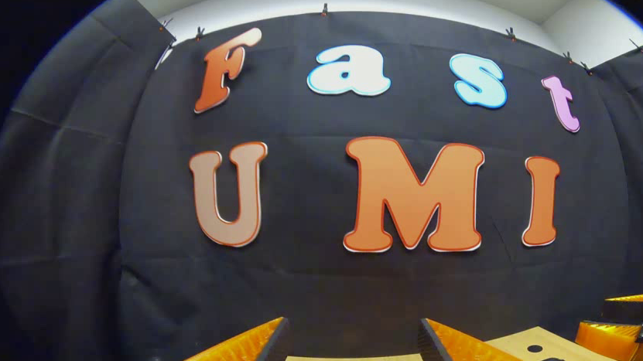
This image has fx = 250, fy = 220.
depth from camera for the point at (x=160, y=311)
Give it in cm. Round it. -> Approximately 59 cm.
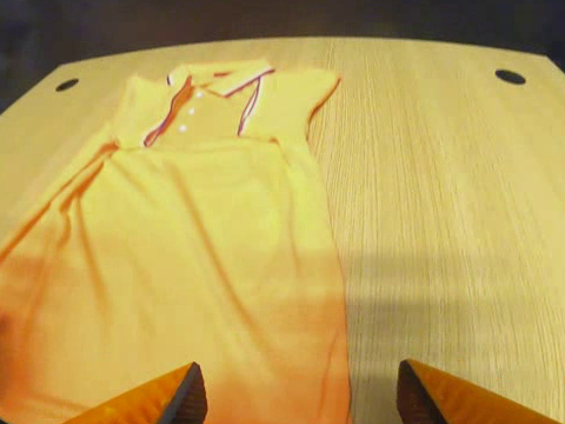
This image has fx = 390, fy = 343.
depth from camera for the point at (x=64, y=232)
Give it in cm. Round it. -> Approximately 33 cm.
